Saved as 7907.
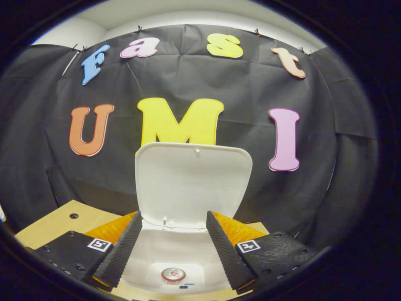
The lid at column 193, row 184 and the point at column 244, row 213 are 49 centimetres apart.
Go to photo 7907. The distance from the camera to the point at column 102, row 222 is 43 centimetres.
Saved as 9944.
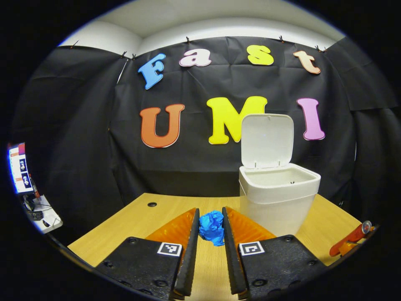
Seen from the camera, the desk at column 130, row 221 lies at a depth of 46 centimetres.
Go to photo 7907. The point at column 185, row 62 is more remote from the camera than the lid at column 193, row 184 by 29 centimetres.
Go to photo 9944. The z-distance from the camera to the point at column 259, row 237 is 7 centimetres.
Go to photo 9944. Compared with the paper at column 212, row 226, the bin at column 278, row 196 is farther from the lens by 12 centimetres.
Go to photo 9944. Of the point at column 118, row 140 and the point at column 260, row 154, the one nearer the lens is the point at column 260, row 154.
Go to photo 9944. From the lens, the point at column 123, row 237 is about 34 centimetres away.
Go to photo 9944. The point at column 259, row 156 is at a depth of 42 centimetres.
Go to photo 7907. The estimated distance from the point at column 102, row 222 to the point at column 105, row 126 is 54 centimetres.
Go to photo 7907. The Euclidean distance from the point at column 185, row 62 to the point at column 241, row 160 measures 57 centimetres.
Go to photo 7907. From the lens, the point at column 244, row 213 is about 54 centimetres away.
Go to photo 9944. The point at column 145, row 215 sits 53 centimetres from the camera.
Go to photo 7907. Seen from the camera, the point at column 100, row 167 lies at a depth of 50 centimetres.
